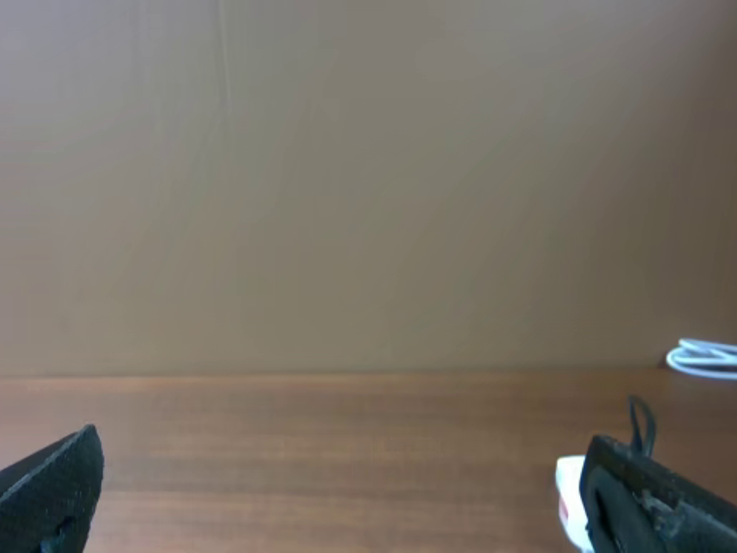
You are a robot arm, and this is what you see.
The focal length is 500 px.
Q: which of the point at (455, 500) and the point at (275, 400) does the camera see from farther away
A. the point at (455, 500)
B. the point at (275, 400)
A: B
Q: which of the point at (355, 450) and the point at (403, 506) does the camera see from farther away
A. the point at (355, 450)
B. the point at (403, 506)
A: A
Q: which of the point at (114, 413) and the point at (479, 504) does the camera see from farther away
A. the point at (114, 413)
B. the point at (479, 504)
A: A
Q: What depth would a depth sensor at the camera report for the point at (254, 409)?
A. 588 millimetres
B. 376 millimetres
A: A
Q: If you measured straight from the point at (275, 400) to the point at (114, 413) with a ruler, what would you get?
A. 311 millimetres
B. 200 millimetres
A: B
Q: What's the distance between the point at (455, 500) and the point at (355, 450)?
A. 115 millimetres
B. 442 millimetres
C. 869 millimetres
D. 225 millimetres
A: A
